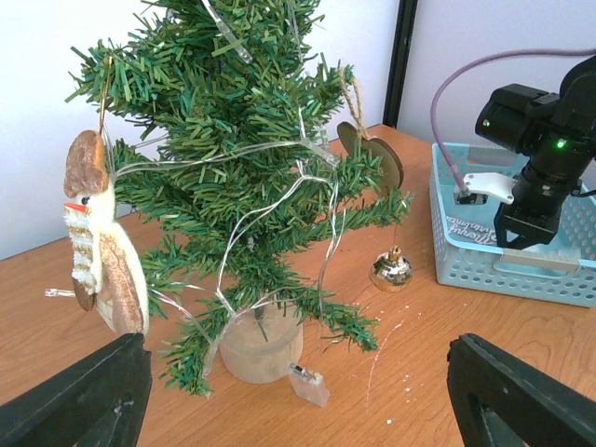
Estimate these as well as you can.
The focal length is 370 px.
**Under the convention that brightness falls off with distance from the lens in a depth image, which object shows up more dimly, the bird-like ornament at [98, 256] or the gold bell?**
The gold bell

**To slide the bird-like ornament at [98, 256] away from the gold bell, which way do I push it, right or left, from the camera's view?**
Left

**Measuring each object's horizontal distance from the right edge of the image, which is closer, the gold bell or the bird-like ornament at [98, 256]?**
The gold bell

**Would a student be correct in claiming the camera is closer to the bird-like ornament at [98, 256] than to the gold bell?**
Yes

